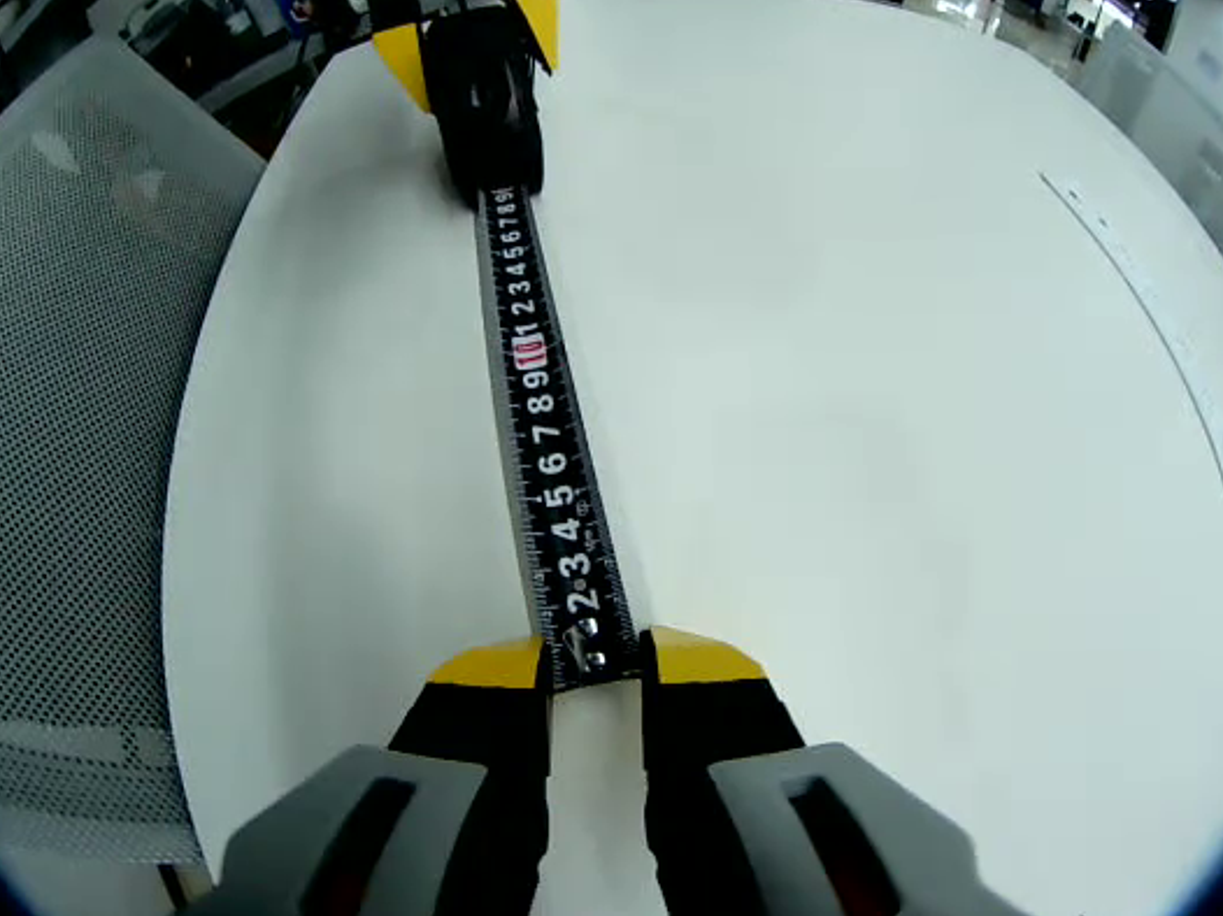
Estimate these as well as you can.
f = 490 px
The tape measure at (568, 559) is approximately 2.6 cm in width.
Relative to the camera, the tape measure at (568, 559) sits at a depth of 13.1 cm.
